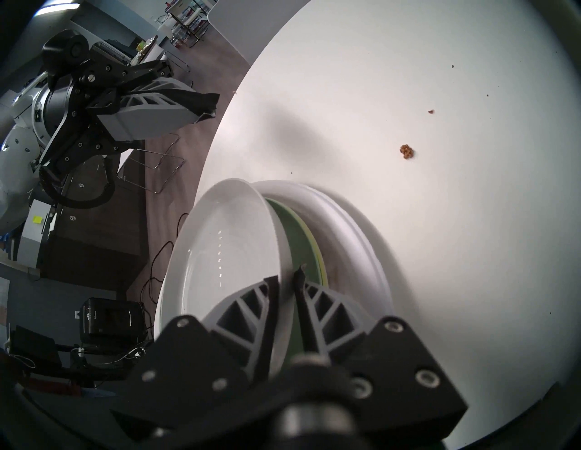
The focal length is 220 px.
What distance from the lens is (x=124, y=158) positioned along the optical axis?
2044mm

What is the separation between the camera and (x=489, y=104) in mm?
133

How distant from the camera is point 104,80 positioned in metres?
0.136

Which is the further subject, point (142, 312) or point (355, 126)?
point (142, 312)

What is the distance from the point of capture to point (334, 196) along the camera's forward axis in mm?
188

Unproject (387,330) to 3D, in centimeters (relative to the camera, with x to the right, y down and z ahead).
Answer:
(3.5, 3.9, 7.3)

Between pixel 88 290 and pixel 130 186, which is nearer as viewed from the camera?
pixel 88 290

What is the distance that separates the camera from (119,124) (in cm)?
13.7

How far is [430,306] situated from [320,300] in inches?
3.14

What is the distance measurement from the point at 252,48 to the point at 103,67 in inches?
29.51

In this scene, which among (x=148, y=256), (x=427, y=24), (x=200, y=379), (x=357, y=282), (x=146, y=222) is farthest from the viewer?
(x=146, y=222)

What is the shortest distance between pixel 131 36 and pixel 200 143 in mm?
5104

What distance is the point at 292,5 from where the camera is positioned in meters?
0.641

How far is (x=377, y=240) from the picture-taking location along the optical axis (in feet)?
0.514

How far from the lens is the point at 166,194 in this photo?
7.100 ft

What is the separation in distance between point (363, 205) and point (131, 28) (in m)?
6.666

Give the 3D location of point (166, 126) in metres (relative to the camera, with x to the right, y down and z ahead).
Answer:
(-0.082, -0.063, 0.140)

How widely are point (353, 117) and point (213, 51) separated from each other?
12.832 ft

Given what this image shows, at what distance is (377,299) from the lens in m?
0.126

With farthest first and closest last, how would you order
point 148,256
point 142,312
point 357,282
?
point 148,256 > point 142,312 > point 357,282

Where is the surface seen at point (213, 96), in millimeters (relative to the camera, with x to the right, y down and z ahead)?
(-48, -80, 136)

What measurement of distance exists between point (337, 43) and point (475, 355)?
33.8 centimetres
